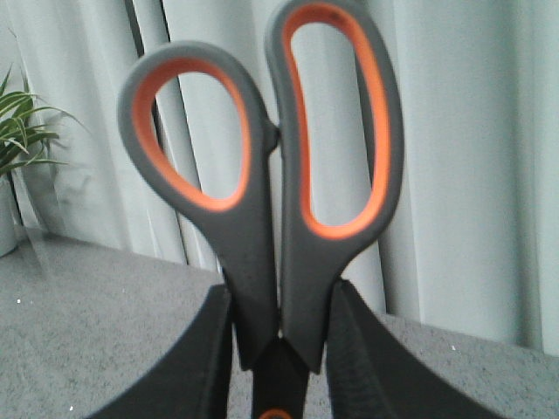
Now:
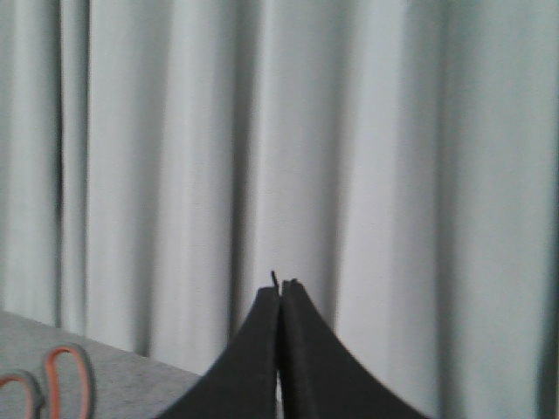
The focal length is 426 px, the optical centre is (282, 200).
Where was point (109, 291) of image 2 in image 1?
hidden
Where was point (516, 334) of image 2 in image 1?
out of view
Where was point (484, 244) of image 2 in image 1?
out of view
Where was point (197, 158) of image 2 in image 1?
[308, 40]
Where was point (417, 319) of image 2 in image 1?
out of view
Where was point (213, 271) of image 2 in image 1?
[346, 184]
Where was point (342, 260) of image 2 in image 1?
[537, 142]
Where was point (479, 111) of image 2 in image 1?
out of view
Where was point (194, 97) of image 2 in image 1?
out of view
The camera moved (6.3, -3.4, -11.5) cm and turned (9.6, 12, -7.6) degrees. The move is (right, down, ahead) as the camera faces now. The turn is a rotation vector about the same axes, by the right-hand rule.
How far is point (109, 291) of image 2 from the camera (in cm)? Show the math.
Same point in image 1: hidden, so can't triangulate
Estimated depth ≈ 69.0 cm
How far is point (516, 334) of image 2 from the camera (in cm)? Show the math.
Same point in image 1: out of view, so can't triangulate
Estimated depth ≈ 46.9 cm
